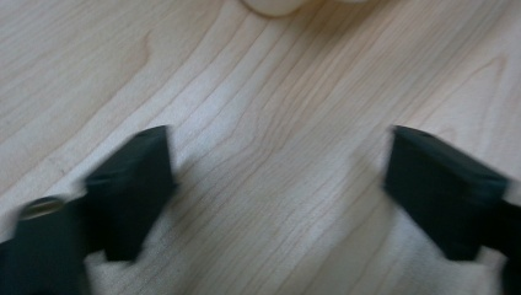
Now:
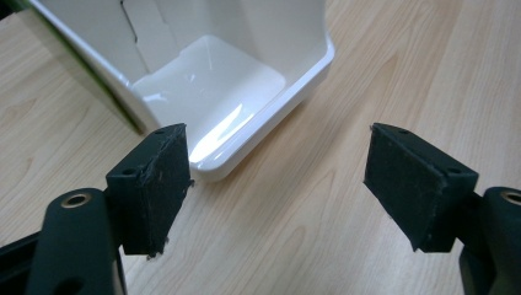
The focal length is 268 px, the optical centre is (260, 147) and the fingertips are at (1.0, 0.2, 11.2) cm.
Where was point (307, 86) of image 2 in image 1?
out of view
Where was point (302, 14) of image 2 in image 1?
out of view
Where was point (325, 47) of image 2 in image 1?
out of view
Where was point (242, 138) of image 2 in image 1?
out of view
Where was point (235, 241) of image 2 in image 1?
[339, 132]
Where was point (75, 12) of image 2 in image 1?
out of view
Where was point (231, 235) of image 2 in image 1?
[333, 121]
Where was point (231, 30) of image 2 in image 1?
out of view
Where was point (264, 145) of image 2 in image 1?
[387, 5]
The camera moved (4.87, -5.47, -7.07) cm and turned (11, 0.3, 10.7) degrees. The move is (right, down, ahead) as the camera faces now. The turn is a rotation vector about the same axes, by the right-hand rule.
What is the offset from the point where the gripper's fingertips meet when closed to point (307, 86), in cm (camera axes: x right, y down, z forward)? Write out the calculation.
Same point in image 1: out of view, so can't triangulate
Estimated depth: about 18.4 cm
Right of the camera = (x - centre x) * depth / focal length = (307 - 260) * 18.4 / 268 = 3.2 cm
Down from the camera = (y - centre y) * depth / focal length = (86 - 147) * 18.4 / 268 = -4.2 cm
Offset = (right, down, depth) - fingertips = (3.2, -4.2, 18.4) - (1.0, 0.2, 11.2) = (2.2, -4.4, 7.2) cm
Between the fingers? no
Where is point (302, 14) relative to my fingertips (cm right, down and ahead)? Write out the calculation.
Same point in image 1: out of view, so can't triangulate
Estimated depth: about 19.4 cm
Right of the camera: about 3.1 cm
Down from the camera: about -9.8 cm
Offset = (right, down, depth) - fingertips = (3.1, -9.8, 19.4) - (1.0, 0.2, 11.2) = (2.1, -10.0, 8.2) cm
Between the fingers? no
